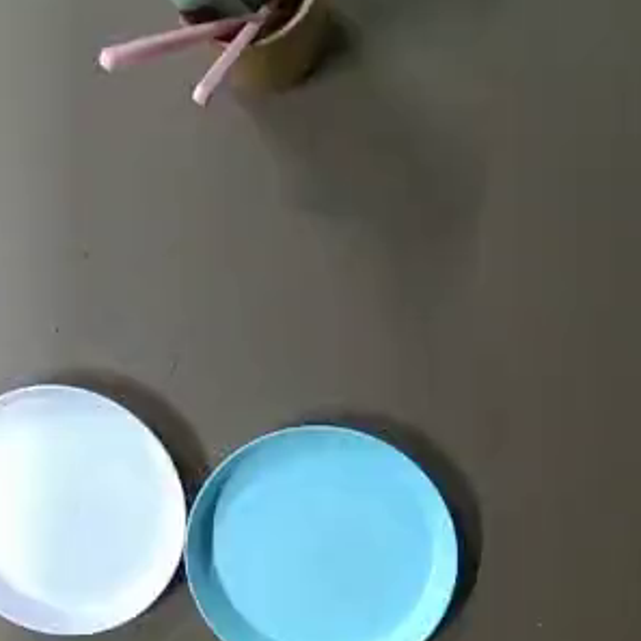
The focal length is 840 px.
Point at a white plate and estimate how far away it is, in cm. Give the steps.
Pixel: (61, 508)
Opposite edges: (61, 385), (61, 635)
Size in the image = 635 - 385 = 250 px
True size ≈ 18.6 cm
Distance = focal length * true size / size in the image = 840 * 18.6 / 250 = 62.5 cm
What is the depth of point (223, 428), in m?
0.579
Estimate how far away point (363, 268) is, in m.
0.543
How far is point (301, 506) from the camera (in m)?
0.576
